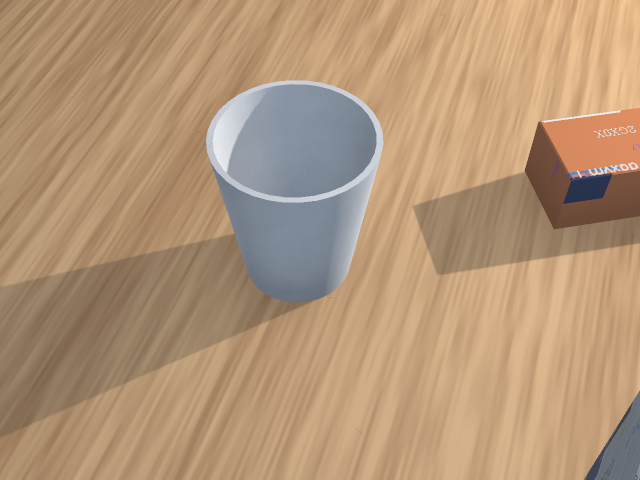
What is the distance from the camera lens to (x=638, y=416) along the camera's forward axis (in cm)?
17.4

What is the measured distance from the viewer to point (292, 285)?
40.4 centimetres

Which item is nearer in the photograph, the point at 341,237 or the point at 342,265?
the point at 341,237

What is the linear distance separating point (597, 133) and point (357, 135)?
14.4 cm

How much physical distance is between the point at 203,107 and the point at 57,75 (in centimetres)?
10.5

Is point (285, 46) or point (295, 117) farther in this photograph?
point (285, 46)

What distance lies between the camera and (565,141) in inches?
17.28

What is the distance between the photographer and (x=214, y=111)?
0.514 metres

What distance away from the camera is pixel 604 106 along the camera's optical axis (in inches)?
20.41

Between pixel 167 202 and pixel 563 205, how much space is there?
0.221 metres

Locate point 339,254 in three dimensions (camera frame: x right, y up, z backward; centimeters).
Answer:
(0.9, -0.7, -39.3)

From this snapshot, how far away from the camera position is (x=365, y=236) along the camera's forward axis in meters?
0.448

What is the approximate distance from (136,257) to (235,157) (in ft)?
0.283

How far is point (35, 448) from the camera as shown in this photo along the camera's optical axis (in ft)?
1.205

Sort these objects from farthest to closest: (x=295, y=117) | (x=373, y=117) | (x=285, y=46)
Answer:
1. (x=285, y=46)
2. (x=295, y=117)
3. (x=373, y=117)

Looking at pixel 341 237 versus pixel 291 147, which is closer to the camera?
pixel 341 237

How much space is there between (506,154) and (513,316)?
11.9cm

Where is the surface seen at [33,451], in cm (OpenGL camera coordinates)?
(-13.0, -9.6, -36.6)

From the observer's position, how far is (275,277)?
1.315ft

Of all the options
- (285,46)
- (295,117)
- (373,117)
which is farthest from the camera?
(285,46)

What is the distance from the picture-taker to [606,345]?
404 mm

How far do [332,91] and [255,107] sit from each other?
3.8 centimetres

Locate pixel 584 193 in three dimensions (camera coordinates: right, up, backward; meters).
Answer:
(0.141, 0.025, -0.431)
